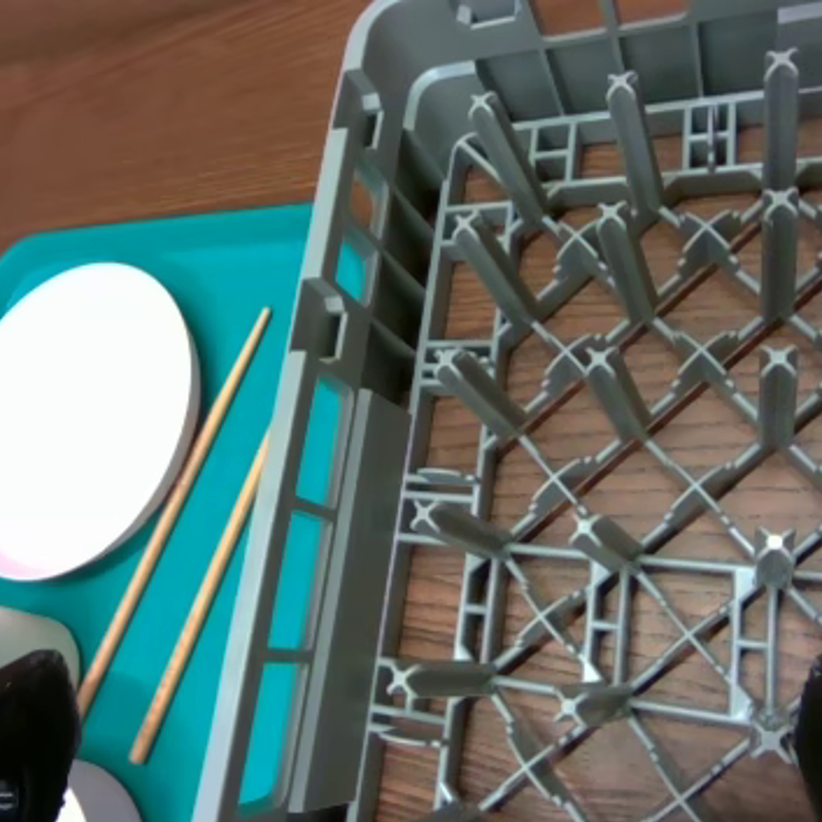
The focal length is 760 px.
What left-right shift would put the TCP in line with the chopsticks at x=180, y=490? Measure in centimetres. For the chopsticks at x=180, y=490: 13.5 cm left.
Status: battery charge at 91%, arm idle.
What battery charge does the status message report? 91%
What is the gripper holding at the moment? Nothing that can be seen
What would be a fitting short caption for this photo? Grey dish rack beside a teal tray
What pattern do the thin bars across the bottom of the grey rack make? They cross diagonally to form a lattice of diamond shapes.
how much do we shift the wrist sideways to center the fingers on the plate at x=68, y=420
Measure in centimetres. 22.1 cm left to line up with the plate at x=68, y=420.
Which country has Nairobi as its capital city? Kenya
